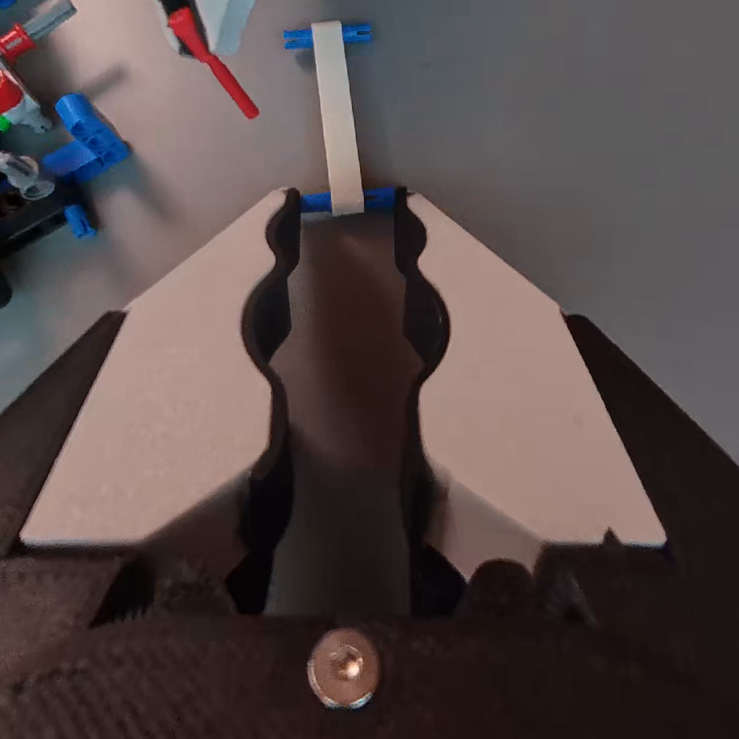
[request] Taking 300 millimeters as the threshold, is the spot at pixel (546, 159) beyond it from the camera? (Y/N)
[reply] N
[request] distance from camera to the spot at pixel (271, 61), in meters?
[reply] 0.156 meters
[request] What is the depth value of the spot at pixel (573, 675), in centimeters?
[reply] 5.6 centimeters
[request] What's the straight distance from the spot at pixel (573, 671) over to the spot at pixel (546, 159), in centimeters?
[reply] 12.7 centimeters
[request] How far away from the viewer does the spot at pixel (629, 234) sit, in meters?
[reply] 0.149 meters
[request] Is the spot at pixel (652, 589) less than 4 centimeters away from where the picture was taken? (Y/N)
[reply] N
